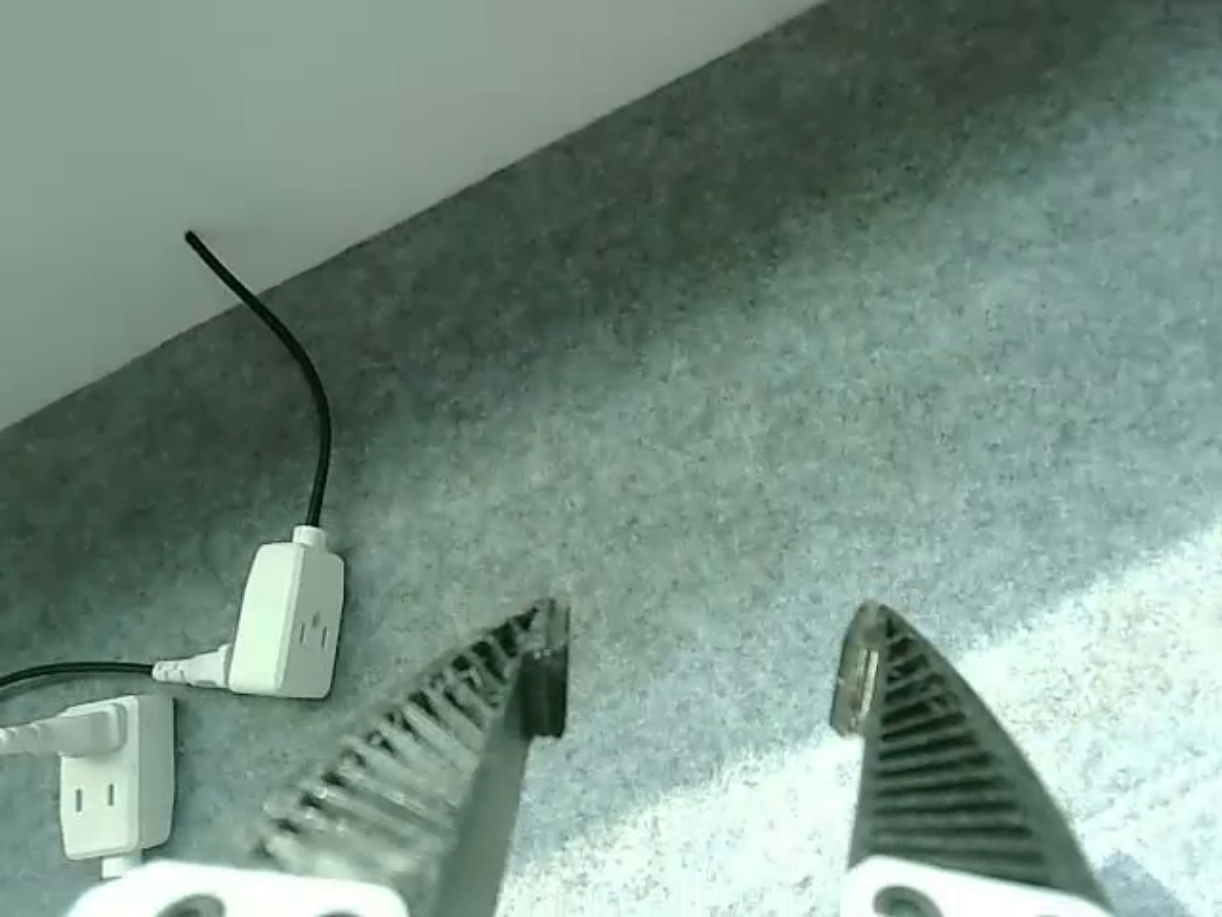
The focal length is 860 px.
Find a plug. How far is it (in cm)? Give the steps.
Location: (281, 658)
Endpoints: (276, 694), (301, 526)
Size in pixels = sqrt((301 - 276)**2 + (694 - 526)**2) = 170 px
True size ~ 5.6 cm
Distance = focal length * true size / size in pixels = 860 * 5.6 / 170 = 28.3 cm
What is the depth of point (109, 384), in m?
0.364
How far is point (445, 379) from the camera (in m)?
0.328
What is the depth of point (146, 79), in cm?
26.6
